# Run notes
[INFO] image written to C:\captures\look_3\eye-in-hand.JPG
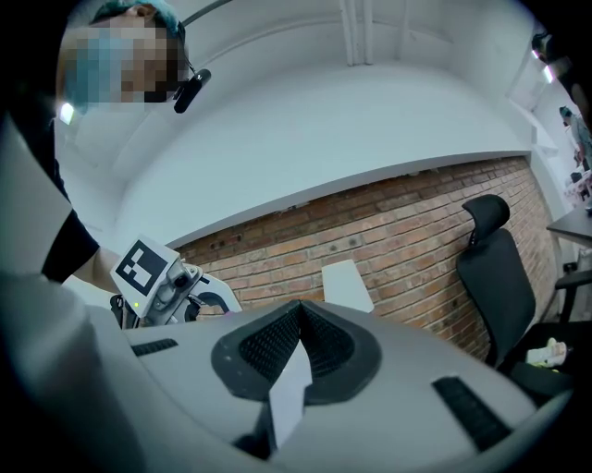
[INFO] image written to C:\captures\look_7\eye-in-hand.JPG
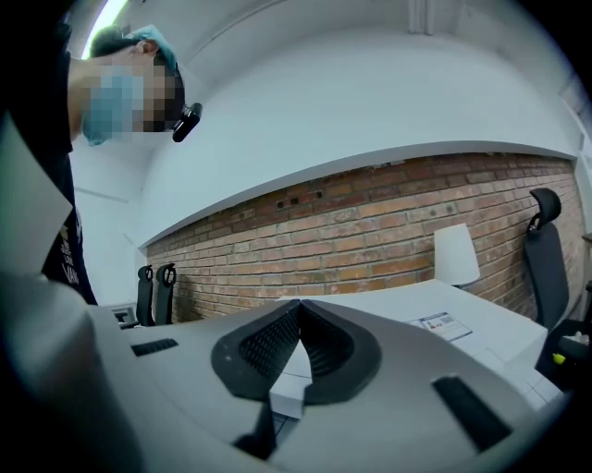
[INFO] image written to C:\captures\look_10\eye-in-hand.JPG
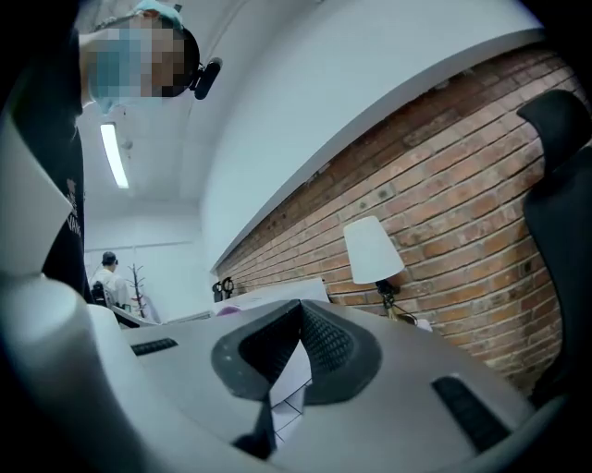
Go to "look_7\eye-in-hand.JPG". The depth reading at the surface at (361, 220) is 53.0 cm.
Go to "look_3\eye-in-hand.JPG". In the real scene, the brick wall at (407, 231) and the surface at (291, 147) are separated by 65.8 cm, point to point.
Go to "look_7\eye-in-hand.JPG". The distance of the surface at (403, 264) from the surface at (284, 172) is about 57.9 cm.
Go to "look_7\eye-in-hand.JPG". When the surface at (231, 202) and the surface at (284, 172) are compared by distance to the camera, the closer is the surface at (284, 172).
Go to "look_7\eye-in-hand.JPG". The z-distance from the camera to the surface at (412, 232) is 45.4 cm.
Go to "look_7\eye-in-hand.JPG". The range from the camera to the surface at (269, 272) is 65.1 cm.
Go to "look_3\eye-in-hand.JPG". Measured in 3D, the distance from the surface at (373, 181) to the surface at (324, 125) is 38.0 cm.
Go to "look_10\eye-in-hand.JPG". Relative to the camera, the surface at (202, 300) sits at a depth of 220.9 cm.
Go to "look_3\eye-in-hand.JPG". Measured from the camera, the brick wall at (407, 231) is 52.3 cm away.
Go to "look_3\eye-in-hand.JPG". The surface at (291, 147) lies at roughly 61.1 cm from the camera.
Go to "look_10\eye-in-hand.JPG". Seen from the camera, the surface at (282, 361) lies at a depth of 7.9 cm.
